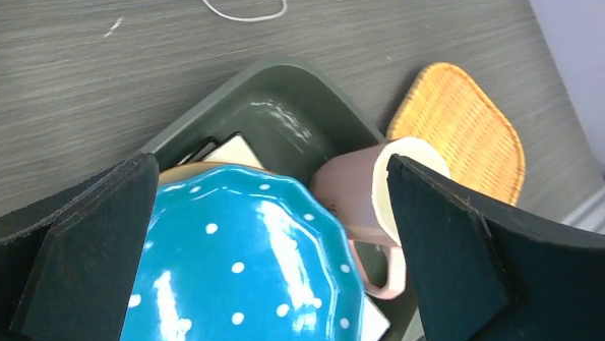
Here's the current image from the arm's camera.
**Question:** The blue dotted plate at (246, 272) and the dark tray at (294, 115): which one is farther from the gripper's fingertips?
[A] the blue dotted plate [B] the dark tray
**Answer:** B

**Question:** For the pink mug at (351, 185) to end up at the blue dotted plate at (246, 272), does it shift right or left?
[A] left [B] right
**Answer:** A

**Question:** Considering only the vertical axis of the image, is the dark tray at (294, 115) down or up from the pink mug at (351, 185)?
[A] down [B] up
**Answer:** B

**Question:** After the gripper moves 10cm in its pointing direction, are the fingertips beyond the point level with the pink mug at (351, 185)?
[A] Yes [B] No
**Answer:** A

